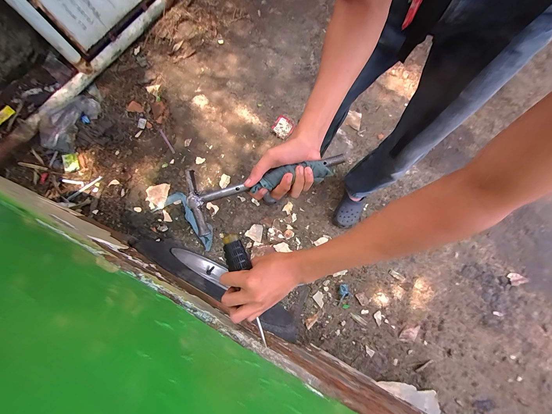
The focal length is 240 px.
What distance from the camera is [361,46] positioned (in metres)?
0.357

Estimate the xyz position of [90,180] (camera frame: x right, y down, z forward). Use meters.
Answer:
(-0.830, -0.118, 1.060)

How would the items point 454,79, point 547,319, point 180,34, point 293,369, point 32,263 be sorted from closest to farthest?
point 293,369, point 454,79, point 547,319, point 32,263, point 180,34

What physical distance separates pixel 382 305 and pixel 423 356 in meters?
0.227

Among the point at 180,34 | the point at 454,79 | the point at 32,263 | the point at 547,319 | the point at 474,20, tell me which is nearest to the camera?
the point at 474,20

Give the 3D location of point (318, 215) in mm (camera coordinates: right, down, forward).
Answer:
(188, 39, 1045)

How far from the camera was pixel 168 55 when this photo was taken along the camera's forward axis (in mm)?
1180

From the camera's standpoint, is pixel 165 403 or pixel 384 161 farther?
pixel 165 403

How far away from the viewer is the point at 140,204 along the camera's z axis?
1026mm

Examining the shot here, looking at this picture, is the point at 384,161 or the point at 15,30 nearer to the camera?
the point at 384,161

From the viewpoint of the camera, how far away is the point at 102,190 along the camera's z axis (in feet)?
3.450

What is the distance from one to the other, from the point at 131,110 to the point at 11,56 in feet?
1.666

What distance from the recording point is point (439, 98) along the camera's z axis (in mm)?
481

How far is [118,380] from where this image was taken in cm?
100.5

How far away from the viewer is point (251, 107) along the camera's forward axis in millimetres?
1138

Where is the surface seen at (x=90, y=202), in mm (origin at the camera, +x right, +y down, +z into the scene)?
(-815, -20, 1038)

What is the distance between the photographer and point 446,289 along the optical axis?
3.155 ft

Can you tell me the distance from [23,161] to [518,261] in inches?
83.46

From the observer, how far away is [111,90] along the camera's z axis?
3.700ft

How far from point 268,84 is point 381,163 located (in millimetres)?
768

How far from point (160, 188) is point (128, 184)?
152 mm

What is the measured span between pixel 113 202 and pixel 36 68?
75.4cm

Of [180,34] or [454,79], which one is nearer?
[454,79]
